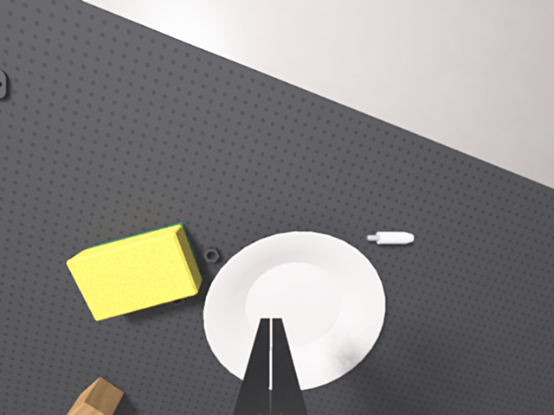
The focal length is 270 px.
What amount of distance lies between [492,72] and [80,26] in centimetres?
117.5

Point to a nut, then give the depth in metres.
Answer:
[209,257], 0.254 metres

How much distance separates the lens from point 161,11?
0.794 meters

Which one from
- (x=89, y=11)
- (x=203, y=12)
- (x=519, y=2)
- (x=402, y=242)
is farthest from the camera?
(x=519, y=2)

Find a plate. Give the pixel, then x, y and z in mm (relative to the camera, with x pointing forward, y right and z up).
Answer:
[307, 299], at (273, 31, -93)

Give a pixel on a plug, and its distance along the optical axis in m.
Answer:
(391,238), 0.255 m

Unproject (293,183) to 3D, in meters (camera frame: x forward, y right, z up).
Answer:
(0.246, 0.015, 0.022)

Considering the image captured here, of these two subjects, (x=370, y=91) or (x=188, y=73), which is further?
(x=370, y=91)

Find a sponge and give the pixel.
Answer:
(138,271)

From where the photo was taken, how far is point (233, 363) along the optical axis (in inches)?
10.48

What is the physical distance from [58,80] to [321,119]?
0.212 m

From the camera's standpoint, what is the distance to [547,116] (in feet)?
3.170

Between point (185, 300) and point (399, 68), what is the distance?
3.167ft

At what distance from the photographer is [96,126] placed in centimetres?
22.1

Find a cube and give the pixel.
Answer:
[97,399]

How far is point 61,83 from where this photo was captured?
0.693ft

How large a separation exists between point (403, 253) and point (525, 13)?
113.3 centimetres

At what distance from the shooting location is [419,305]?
11.42 inches

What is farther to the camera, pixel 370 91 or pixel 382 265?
pixel 370 91

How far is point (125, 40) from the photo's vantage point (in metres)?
0.208

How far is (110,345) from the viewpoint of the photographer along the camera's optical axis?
0.893ft

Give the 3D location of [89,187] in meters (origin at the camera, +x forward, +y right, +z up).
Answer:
(0.232, -0.162, 0.018)
